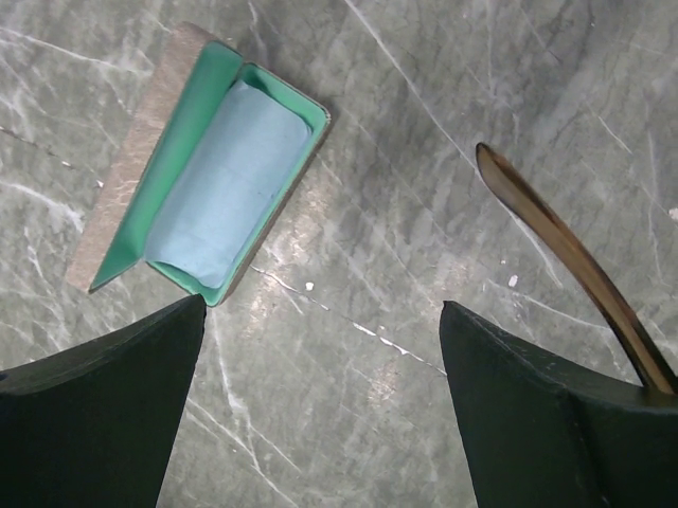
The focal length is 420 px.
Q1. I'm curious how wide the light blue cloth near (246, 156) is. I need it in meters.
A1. roughly 0.061 meters

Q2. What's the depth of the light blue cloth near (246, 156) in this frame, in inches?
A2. Estimated at 10.9 inches.

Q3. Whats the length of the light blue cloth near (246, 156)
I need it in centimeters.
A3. 13.8 centimeters, roughly.

